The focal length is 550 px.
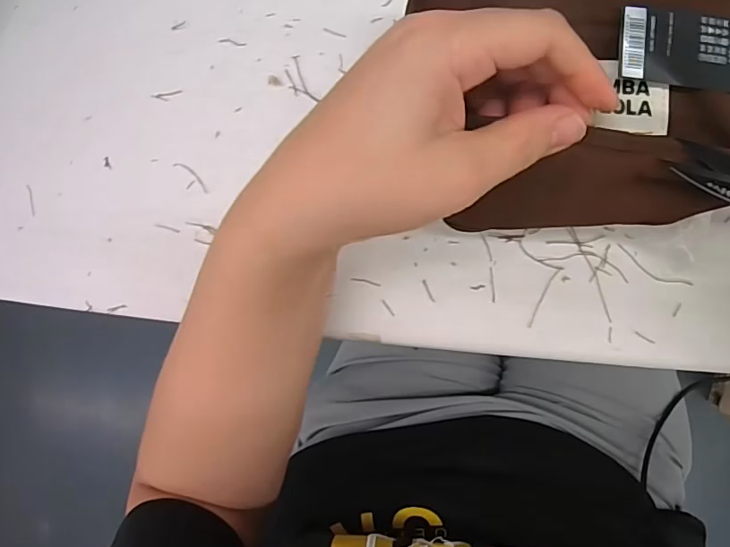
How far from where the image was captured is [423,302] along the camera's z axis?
0.297 m

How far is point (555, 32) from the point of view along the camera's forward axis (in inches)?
6.71

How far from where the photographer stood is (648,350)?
0.273m

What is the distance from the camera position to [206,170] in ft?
1.058

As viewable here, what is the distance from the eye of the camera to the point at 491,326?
29.0 cm

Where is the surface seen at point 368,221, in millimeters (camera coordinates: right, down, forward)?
(1, -17, 182)

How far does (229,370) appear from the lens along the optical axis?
9.26 inches

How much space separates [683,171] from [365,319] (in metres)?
0.180

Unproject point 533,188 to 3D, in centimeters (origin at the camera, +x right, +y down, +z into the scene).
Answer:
(7.1, -3.8, 23.0)

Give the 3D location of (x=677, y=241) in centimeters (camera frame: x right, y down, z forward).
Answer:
(15.8, -2.0, 25.1)

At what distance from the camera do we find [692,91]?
20.4 cm

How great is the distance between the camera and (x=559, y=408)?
0.431 meters

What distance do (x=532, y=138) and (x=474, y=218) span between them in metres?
0.069

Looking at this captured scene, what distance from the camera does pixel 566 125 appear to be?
0.196 metres
